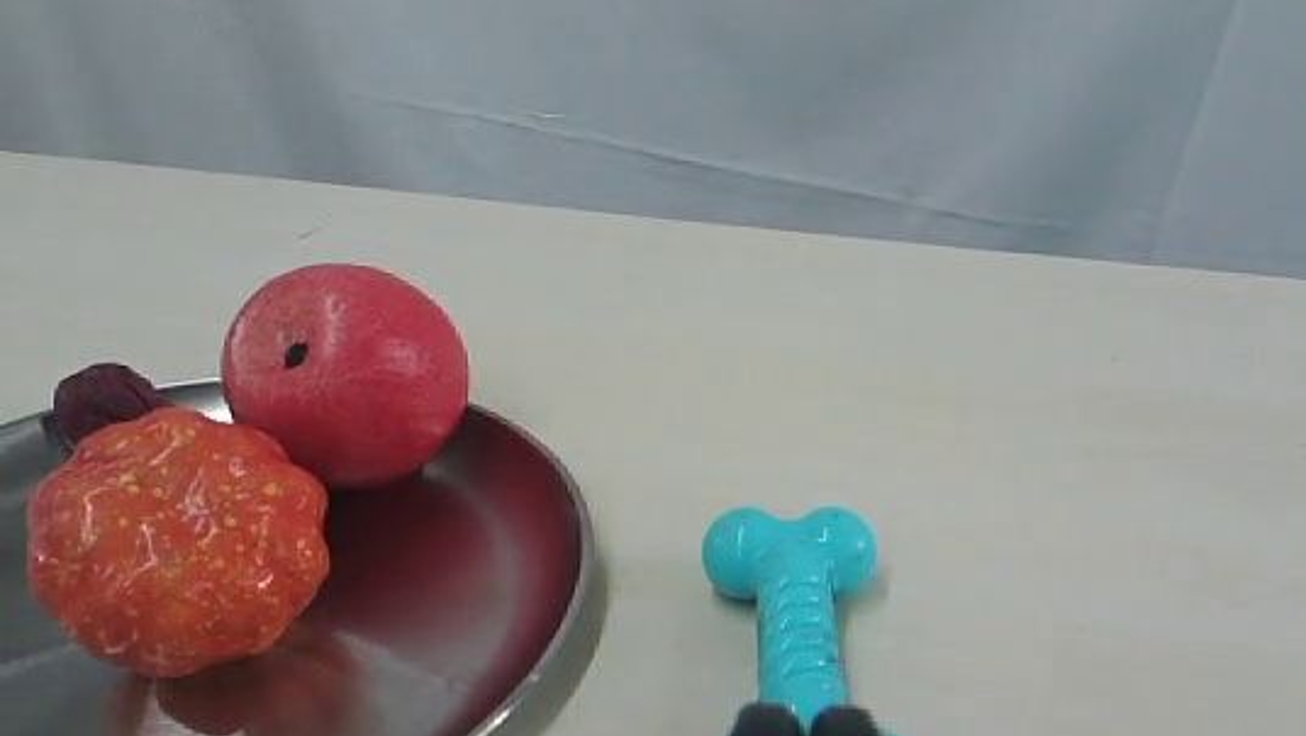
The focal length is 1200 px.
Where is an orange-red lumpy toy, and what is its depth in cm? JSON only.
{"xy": [176, 534], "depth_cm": 35.8}
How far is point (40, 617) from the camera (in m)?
0.40
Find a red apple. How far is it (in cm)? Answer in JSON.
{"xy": [344, 359], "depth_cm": 42.5}
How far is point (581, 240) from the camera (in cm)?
69.3
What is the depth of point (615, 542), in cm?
45.2
